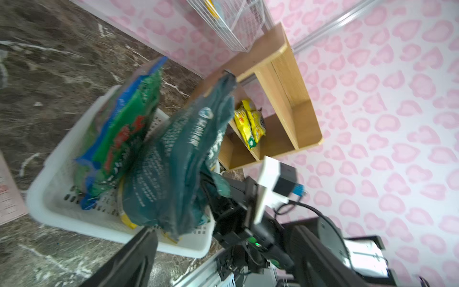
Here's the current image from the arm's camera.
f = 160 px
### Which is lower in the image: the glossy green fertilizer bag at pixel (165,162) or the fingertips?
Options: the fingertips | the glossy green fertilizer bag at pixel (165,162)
the fingertips

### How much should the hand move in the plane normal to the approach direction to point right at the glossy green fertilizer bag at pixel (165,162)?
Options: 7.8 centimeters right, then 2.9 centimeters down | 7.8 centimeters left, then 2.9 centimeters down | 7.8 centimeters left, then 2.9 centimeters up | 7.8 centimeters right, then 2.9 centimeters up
7.8 centimeters left, then 2.9 centimeters down

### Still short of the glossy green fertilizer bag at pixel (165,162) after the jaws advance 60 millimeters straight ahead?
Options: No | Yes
Yes

